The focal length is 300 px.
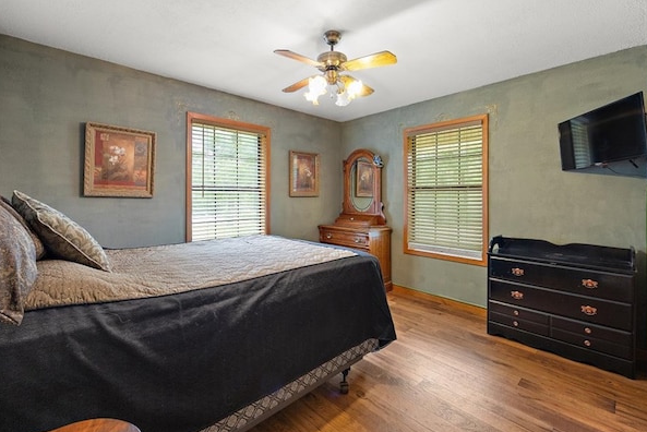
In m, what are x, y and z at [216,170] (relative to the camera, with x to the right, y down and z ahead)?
(-1.31, -0.56, 3.69)

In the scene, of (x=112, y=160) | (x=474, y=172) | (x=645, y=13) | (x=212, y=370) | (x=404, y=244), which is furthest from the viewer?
(x=404, y=244)

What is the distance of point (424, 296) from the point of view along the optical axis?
3.99 metres

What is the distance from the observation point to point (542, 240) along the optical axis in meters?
3.01

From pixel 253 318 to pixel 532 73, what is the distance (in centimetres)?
351

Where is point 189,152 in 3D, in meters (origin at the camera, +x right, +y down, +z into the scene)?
(-1.51, -0.72, 3.40)

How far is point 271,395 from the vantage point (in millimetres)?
1604

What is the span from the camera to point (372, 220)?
446cm

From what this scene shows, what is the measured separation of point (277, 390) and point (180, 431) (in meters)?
0.51

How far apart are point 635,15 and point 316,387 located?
3382 mm

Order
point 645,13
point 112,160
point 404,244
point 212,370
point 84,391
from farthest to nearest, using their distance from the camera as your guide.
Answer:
1. point 404,244
2. point 112,160
3. point 645,13
4. point 212,370
5. point 84,391

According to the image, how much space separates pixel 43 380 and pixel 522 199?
12.4 ft

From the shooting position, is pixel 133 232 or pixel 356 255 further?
pixel 133 232

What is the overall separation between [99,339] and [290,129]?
3678 millimetres

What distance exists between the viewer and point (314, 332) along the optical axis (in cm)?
183

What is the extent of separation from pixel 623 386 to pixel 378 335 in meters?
1.77

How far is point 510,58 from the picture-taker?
2703 mm

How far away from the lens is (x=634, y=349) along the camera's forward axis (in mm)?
2195

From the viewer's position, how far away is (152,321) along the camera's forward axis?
1.23 meters

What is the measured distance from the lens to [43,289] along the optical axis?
1116 mm

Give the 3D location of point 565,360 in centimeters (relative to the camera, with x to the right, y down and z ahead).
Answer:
(202, 120, 248)

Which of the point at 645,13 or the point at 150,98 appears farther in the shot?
the point at 150,98
